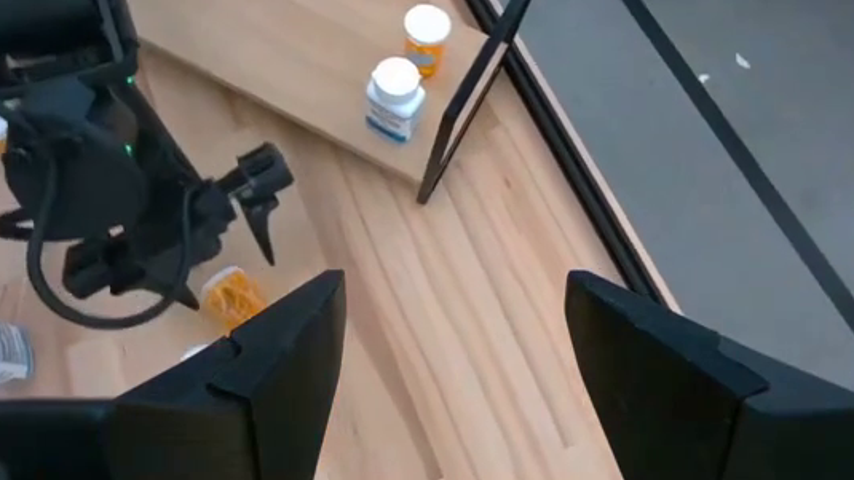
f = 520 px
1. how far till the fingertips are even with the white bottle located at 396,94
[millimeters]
In the pointing direction, the distance still to close between the jaws and the white bottle located at 396,94 is 353 mm.
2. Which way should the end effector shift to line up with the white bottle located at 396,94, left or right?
Relative to the end effector, the white bottle located at 396,94 falls on the left.
